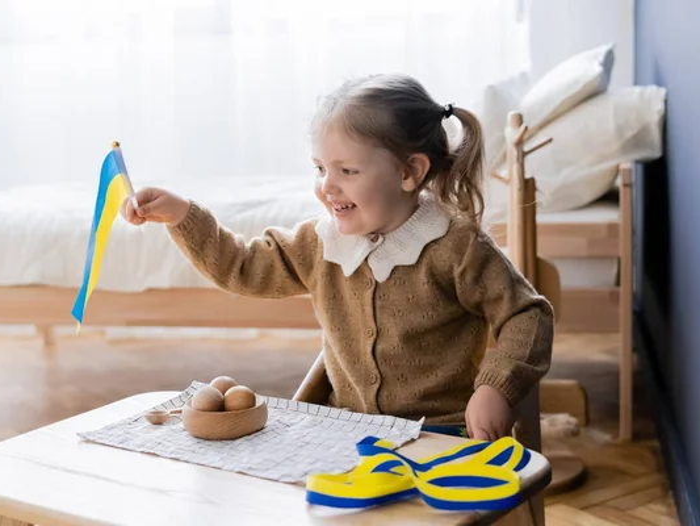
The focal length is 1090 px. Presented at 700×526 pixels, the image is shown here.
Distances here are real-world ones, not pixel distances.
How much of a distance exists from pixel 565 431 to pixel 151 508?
153 centimetres

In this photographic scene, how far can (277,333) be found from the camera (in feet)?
11.3

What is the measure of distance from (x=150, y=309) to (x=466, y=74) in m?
1.58

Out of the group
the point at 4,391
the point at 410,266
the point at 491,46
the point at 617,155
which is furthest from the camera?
the point at 491,46

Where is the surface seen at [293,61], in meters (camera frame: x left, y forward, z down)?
(0.18, 3.56, -0.66)

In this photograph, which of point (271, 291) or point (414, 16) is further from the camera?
point (414, 16)

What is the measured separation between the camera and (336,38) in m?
3.55

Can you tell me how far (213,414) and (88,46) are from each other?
9.19 ft

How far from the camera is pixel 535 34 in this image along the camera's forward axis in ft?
12.4

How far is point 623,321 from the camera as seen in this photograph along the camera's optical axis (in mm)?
2199

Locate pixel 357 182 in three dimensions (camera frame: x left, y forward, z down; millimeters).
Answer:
(-9, 1228, -91)

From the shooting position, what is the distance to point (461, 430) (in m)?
1.22

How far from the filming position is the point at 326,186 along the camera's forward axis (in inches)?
48.1

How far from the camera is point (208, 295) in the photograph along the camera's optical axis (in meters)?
2.33

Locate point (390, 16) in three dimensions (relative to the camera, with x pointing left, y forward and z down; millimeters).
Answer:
(-132, 3527, -798)

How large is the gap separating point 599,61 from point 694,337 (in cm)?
110

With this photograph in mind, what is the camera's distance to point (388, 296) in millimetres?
1269

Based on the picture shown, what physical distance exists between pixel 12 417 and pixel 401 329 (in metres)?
1.53

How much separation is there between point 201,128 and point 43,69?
563 mm

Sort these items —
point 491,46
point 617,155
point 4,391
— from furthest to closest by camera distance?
point 491,46 > point 4,391 > point 617,155

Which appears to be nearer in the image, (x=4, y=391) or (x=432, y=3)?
(x=4, y=391)

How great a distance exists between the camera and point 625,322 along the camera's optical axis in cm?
220

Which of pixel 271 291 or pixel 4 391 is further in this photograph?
pixel 4 391
